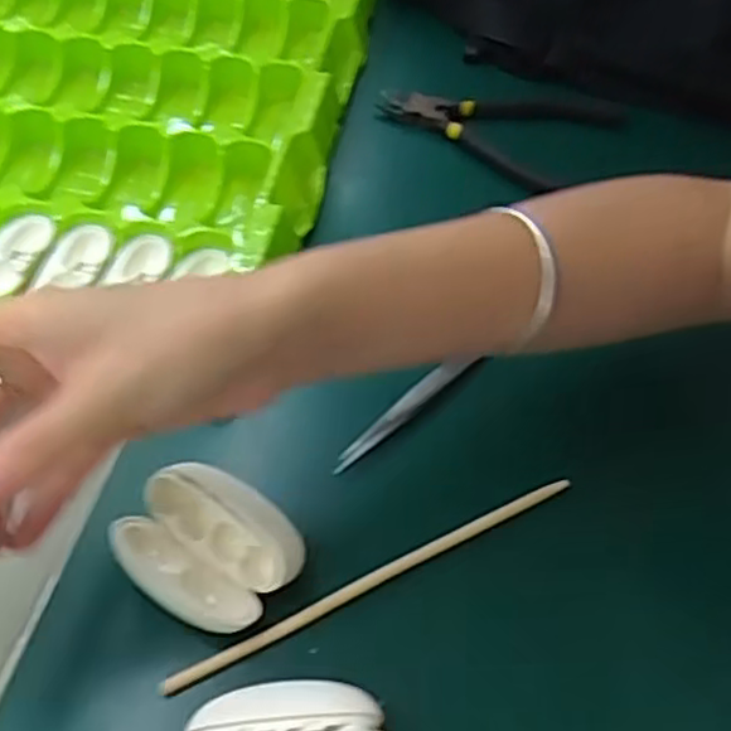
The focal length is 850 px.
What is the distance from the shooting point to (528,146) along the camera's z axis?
54.7 centimetres

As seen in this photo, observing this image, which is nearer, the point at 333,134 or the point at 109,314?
the point at 109,314

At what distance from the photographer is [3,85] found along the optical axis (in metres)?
0.56

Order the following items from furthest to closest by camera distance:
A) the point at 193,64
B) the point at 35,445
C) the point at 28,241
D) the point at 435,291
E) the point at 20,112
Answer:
the point at 193,64, the point at 20,112, the point at 28,241, the point at 435,291, the point at 35,445

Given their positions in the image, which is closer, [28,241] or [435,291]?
[435,291]

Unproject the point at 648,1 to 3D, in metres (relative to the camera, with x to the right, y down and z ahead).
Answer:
(0.179, -0.229, 0.554)

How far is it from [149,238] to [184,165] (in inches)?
3.04

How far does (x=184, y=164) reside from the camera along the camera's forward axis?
0.49 metres

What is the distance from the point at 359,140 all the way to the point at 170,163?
0.379ft

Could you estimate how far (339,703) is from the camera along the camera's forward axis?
291 mm

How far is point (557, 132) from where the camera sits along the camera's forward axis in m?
0.56

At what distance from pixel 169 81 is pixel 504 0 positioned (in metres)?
0.23

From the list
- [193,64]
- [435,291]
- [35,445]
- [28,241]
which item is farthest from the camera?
[193,64]

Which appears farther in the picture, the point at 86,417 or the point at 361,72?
the point at 361,72

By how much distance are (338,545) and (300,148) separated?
23.3 cm

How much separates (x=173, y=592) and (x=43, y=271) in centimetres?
18.4

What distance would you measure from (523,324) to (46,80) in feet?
1.26

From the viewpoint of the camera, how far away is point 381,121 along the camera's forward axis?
542mm

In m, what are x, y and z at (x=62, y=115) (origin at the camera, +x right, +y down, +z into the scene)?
(-0.170, -0.139, 0.489)

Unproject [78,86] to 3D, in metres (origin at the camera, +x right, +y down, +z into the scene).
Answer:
(-0.182, -0.176, 0.554)

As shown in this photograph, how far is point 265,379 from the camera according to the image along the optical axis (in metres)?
0.29

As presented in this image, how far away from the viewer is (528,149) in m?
0.55

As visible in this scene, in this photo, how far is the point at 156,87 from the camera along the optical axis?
528mm
